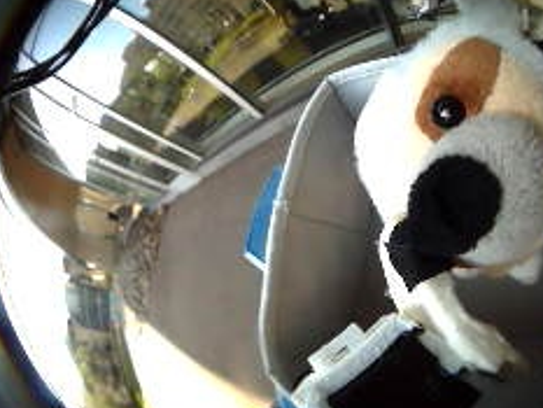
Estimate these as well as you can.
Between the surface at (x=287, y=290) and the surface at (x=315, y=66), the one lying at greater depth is the surface at (x=315, y=66).
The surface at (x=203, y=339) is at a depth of 1.67 m.
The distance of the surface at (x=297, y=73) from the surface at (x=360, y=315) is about 1.59 m.
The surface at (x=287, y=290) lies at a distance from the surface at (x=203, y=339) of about 2.27 m.
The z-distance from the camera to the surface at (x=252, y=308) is 1.31 m.
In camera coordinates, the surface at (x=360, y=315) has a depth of 0.17 m.
